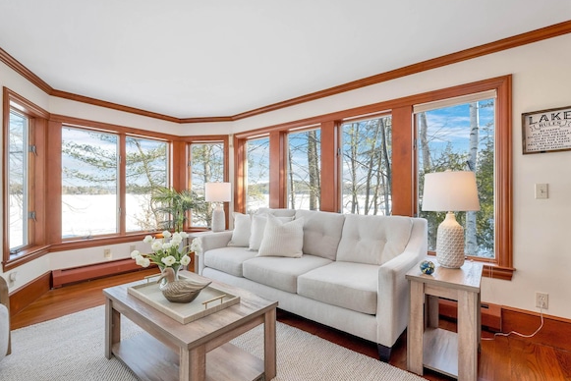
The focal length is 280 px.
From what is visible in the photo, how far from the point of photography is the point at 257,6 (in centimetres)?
188

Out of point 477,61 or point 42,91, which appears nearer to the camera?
point 477,61

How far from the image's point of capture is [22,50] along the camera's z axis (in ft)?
8.26

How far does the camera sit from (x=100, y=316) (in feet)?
8.78

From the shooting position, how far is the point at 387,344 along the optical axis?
6.21 ft

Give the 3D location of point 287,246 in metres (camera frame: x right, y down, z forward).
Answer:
(0.02, 0.57, 2.88)

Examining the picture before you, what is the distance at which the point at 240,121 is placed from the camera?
459 cm

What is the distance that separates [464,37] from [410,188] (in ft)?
4.47

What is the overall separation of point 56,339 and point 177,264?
4.34 feet

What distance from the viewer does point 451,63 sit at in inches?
101

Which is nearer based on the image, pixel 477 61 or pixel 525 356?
pixel 525 356

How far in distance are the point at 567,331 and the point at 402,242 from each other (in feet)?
4.13

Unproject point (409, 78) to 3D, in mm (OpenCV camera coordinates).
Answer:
(1253, -1137, 2834)

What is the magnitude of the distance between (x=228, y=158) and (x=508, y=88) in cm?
370

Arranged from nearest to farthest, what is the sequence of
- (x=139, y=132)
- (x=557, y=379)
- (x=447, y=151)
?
(x=557, y=379), (x=447, y=151), (x=139, y=132)

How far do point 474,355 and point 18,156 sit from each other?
14.6 ft

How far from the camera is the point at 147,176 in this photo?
4503 mm

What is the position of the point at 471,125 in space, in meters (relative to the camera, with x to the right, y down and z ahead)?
(1.72, -0.60, 2.59)

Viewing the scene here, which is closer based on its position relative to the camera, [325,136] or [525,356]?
[525,356]

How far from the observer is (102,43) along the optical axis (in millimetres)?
2377

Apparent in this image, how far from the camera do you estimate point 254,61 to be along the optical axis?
8.89 ft

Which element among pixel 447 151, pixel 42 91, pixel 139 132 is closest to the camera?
pixel 447 151

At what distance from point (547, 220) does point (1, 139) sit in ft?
15.3
